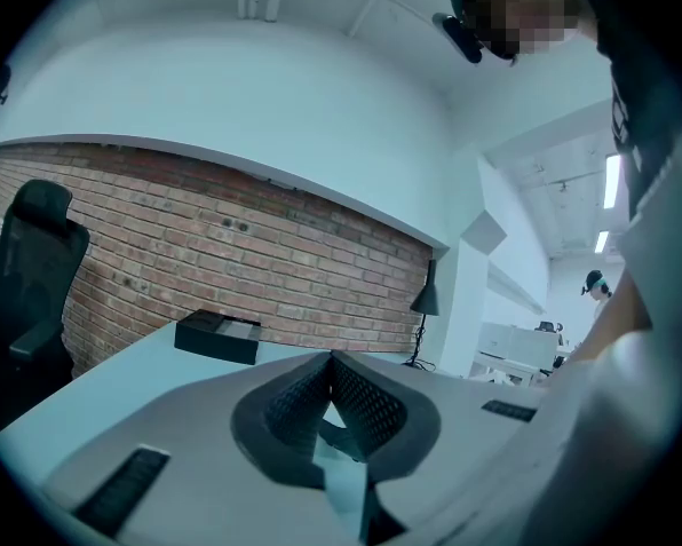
**Question:** how far away is pixel (x=348, y=161) from the camera in this shot
I need it in inches. Roughly is fine. Answer in JSON.
**Answer:** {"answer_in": 26}

**Question:** What's the depth of pixel (x=177, y=313) in this frame? I need it in inches. Roughly is fine. Answer in JSON.
**Answer:** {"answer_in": 20}

**Question:** Measure how far pixel (x=391, y=239) and pixel (x=187, y=246) are from each other. I need it in inches. Roughly is fine. Answer in JSON.
**Answer:** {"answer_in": 37}

**Question:** Which is farther out, pixel (x=187, y=246) or pixel (x=375, y=303)? Answer in JSON.
**Answer:** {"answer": "pixel (x=375, y=303)"}

**Question:** camera to pixel (x=393, y=244) distance pls
I need it in inches. Roughly is fine. Answer in JSON.
**Answer:** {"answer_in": 35}

**Question:** How far away from the viewer does pixel (x=391, y=239) sit? I need it in inches. Roughly is fine. Answer in JSON.
**Answer:** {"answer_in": 35}

**Question:** Estimate the distance from the camera to pixel (x=312, y=109). I need it in inches. Roughly is fine. Answer in JSON.
**Answer:** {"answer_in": 23}

